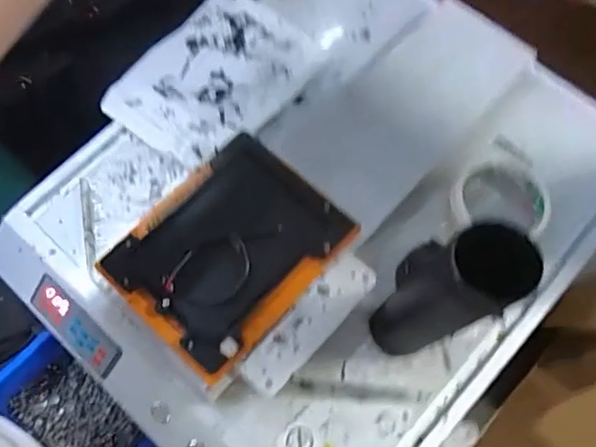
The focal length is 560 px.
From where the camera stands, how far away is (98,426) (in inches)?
24.34

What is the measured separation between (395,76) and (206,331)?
0.36m

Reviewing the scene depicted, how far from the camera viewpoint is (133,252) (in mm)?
491

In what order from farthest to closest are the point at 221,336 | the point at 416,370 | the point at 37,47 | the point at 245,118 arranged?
the point at 37,47
the point at 245,118
the point at 416,370
the point at 221,336

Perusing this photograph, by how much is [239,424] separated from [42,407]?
27.3cm

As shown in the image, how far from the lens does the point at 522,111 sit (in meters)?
0.64

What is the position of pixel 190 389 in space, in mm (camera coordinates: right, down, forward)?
(-99, 153, 498)

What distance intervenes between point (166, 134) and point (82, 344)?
0.24 meters

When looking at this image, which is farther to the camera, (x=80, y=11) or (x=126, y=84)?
(x=80, y=11)

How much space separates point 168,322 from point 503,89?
438 millimetres

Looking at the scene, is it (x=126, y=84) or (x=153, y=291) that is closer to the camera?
(x=153, y=291)

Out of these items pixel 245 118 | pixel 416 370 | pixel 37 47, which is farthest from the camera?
pixel 37 47

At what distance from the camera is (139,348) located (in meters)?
0.52

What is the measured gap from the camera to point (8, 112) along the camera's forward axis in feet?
2.36

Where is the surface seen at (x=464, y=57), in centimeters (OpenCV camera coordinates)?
(17.7, -18.0, 64.3)

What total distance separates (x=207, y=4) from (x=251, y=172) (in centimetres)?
27.3

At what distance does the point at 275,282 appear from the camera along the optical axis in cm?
49.0

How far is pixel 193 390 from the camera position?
497 millimetres

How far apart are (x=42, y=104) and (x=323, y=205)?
423mm

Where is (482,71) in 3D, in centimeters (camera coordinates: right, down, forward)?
(19.6, -16.4, 64.3)

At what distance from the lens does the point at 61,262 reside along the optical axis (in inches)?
21.24

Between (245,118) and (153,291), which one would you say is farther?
(245,118)

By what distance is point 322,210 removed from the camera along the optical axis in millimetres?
525
